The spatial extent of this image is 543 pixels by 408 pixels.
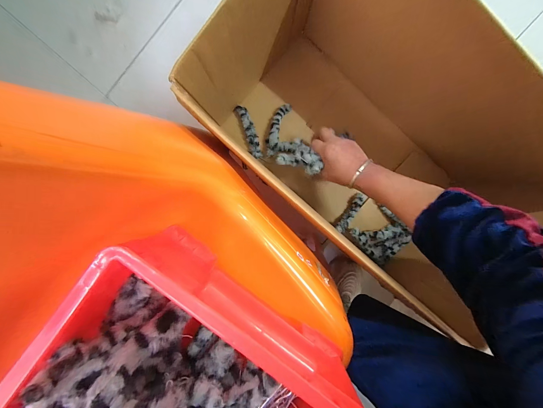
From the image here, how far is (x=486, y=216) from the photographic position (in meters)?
0.28

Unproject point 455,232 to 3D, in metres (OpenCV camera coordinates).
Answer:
(0.221, 0.034, 0.286)

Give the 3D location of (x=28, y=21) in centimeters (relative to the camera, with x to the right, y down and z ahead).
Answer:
(-51.9, -38.9, 49.8)

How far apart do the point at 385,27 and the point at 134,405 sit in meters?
0.54

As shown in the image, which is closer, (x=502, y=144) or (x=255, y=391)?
(x=255, y=391)

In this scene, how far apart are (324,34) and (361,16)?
105 millimetres

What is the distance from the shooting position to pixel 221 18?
0.26 metres

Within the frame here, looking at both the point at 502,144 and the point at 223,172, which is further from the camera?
the point at 502,144

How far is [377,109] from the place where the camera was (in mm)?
529

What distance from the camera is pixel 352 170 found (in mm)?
417

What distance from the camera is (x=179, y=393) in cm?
18.1

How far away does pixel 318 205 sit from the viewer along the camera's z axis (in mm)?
571

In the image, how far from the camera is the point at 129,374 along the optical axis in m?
0.17

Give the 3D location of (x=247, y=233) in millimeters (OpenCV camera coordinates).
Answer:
(-27, 32, 256)

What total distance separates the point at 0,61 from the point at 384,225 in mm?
924

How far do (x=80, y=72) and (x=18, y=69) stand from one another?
4.88 inches

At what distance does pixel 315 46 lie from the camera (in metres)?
0.51

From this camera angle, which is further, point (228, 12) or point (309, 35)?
point (309, 35)

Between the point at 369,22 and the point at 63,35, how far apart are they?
63.4 centimetres

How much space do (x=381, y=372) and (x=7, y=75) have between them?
0.92 metres

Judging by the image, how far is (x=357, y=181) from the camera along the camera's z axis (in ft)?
1.35

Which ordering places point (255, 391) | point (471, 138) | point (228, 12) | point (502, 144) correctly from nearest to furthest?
point (255, 391), point (228, 12), point (502, 144), point (471, 138)

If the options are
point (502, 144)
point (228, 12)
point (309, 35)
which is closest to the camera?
point (228, 12)
